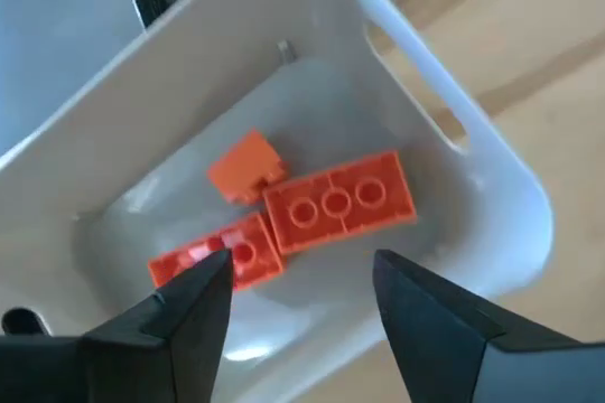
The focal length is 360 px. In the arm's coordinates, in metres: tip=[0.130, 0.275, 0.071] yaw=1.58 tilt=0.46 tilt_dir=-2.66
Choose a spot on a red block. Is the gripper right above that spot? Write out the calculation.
Red block: pixel (244, 236)
Where the gripper would land: (330, 249)
Gap right in the picture ≈ -0.040 m
Gap up in the picture ≈ 0.007 m
Picture right, in the arm's axes = (cos(yaw), sin(yaw)) = (cos(1.58), sin(1.58)) = (-0.009, 1.000)
Picture up, in the arm's axes = (-sin(yaw), cos(yaw)) = (-1.000, -0.009)
Move = gap right × picture right + gap up × picture up = -0.040 × (-0.009, 1.000) + 0.007 × (-1.000, -0.009) = (-0.007, -0.040) m
Goal = tip + move = (0.130, 0.275) + (-0.007, -0.040) = (0.123, 0.235) m
Length of the move = √((-0.007)² + (-0.040)²) = 0.041 m
Lined up (within 0.02 m)? 0.041 ≥ 0.02, so no
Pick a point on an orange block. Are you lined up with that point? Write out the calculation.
Orange block: pixel (329, 206)
Where the gripper would land: (330, 249)
Gap right in the picture ≈ 0.001 m
Gap up in the picture ≈ 0.021 m
Picture right, in the arm's axes = (cos(yaw), sin(yaw)) = (cos(1.58), sin(1.58)) = (-0.009, 1.000)
Picture up, in the arm's axes = (-sin(yaw), cos(yaw)) = (-1.000, -0.009)
Move = gap right × picture right + gap up × picture up = 0.001 × (-0.009, 1.000) + 0.021 × (-1.000, -0.009) = (-0.021, 0.001) m
Goal = tip + move = (0.130, 0.275) + (-0.021, 0.001) = (0.109, 0.276) m
Length of the move = √((-0.021)² + 0.001²) = 0.021 m
Lined up (within 0.02 m)? 0.021 ≥ 0.02, so no
